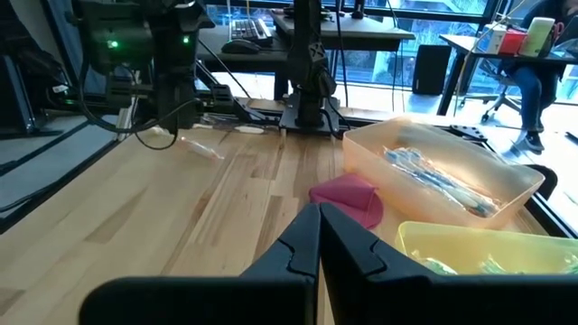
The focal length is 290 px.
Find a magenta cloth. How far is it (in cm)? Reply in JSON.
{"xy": [348, 192], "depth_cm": 43.4}
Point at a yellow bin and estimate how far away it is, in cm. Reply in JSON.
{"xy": [533, 254], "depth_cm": 31.9}
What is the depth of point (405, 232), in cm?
31.7
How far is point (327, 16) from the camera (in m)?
1.170
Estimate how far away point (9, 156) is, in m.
1.985
